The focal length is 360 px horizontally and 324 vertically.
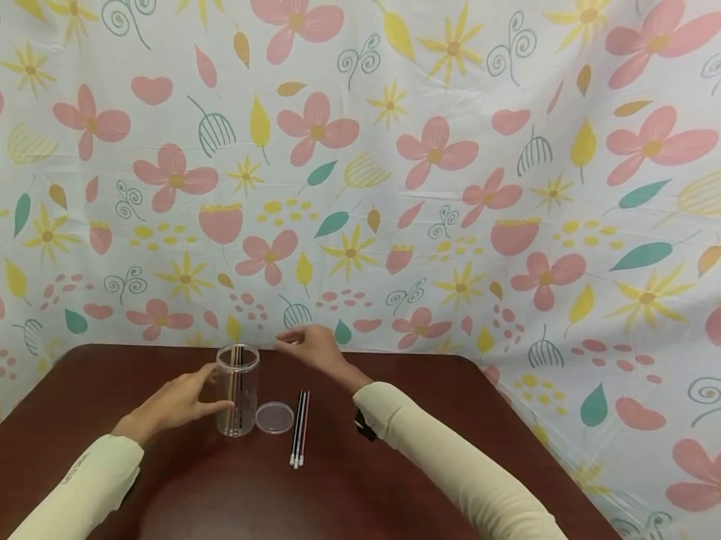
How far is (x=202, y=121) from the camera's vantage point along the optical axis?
1.952 ft

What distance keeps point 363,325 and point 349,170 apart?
0.423 meters

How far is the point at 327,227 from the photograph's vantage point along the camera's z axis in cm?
74.7

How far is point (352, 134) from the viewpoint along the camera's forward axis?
2.171 feet

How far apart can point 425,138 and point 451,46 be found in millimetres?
159

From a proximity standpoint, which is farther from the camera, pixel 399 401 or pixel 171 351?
pixel 171 351

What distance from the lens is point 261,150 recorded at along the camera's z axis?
0.643 metres

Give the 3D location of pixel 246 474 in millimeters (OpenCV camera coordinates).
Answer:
(-182, 367, 551)

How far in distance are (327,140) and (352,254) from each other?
265mm

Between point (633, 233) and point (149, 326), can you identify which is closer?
point (633, 233)

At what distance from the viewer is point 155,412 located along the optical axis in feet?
1.564

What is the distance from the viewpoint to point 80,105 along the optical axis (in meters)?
0.558

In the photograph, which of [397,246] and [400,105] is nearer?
[400,105]

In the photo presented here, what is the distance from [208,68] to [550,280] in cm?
79.3

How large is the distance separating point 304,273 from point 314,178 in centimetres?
23.7

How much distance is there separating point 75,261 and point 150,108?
40.8cm

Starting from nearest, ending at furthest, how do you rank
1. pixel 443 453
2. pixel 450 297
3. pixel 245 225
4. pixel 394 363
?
pixel 443 453
pixel 245 225
pixel 450 297
pixel 394 363

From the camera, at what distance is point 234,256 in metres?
0.727

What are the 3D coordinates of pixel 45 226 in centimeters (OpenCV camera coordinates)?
(-61.9, -9.6, 61.1)

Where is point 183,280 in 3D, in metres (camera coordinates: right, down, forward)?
(-0.386, 0.026, 0.732)

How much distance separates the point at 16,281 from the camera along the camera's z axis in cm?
55.2

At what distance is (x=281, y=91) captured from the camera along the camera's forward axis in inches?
23.97

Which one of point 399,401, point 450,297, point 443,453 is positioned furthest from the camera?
point 450,297
